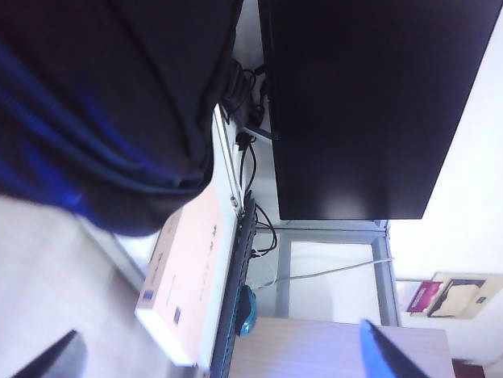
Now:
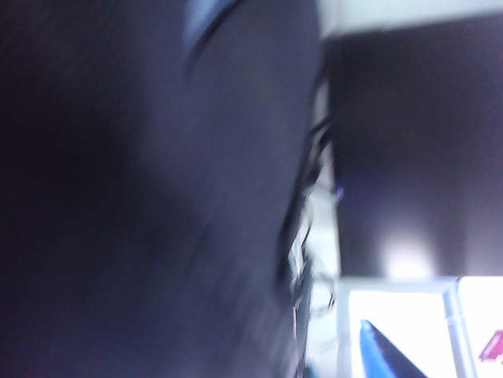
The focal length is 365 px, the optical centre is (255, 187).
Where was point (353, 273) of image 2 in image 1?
[290, 215]
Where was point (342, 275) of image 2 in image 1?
[281, 221]
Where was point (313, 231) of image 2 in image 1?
[257, 183]
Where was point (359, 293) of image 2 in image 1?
[298, 244]
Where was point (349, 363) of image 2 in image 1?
[285, 300]
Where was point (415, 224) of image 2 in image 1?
[343, 165]
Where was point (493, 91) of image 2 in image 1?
[404, 35]
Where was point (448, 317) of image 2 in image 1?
[375, 261]
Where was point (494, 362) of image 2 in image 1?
[421, 315]
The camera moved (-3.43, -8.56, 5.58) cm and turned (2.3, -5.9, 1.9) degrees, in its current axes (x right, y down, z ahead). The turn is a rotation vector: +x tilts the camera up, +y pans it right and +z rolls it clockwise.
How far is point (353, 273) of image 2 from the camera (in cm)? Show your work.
In image 1: (290, 215)
Lens distortion: small
With the camera's turn undone = (290, 215) rotated by (-2.3, 5.9, -1.9) degrees = (330, 229)
Parallax in y = 229 - 273 = -44 px
Pixels from centre = 229 - 187 = 42 px
Depth = (focal length × move down - pixels from centre × move ahead) / parallax = (365 × (-8.56) - 42 × 5.58) / (-44) = (-3124.4 - 234.36) / (-44) = -3358.76 / (-44) = 76.3 cm
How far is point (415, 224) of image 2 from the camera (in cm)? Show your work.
In image 1: (343, 165)
Lens distortion: small
With the camera's turn undone = (343, 165) rotated by (-2.3, 5.9, -1.9) degrees = (383, 176)
Parallax in y = 176 - 224 = -48 px
Pixels from centre = 176 - 187 = -11 px
Depth = (focal length × move down - pixels from centre × move ahead) / parallax = (365 × (-8.56) - (-11) × 5.58) / (-48) = (-3124.4 - (-61.38)) / (-48) = -3063.02 / (-48) = 63.8 cm
